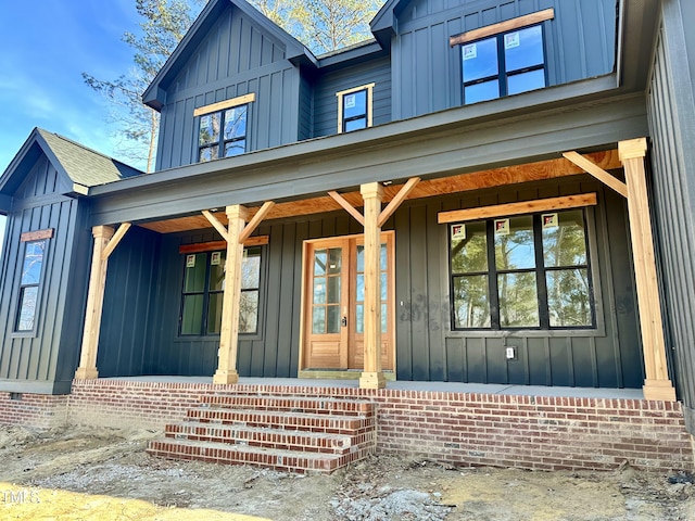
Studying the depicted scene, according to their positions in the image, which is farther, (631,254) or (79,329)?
(79,329)

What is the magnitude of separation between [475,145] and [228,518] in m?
4.15

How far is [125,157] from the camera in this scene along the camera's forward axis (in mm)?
17609

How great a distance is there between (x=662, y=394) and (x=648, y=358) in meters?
0.29

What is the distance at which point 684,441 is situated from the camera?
147 inches

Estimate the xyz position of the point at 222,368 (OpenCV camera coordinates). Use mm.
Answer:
(-1555, 1339, 5988)

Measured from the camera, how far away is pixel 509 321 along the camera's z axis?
6.05 m

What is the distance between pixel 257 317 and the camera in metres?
7.74

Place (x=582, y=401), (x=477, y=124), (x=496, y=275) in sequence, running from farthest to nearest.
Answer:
1. (x=496, y=275)
2. (x=477, y=124)
3. (x=582, y=401)

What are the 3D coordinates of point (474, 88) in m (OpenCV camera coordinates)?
(1.82, -2.48, 6.96)

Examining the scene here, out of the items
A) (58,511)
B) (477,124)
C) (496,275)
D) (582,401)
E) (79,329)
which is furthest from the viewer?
(79,329)

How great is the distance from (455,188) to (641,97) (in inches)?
92.5

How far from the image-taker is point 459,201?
6531 mm

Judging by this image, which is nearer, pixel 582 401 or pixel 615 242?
pixel 582 401

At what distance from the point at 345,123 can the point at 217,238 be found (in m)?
2.98

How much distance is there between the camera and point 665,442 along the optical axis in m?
3.80

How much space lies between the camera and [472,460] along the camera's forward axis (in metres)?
4.38

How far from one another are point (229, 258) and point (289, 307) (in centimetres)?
157

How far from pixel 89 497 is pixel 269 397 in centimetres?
200

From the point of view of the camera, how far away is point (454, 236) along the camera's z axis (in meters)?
6.53

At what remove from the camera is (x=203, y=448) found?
460cm

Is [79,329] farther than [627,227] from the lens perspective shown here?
Yes

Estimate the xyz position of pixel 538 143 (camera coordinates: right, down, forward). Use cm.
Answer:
(194, -119, 491)
